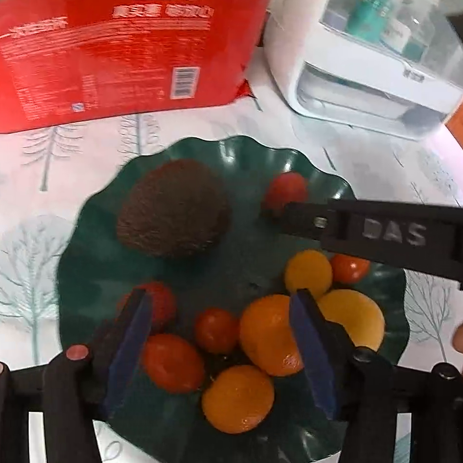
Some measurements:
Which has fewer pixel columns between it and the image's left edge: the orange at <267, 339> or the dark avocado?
the dark avocado
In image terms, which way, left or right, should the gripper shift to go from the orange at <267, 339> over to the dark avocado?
left
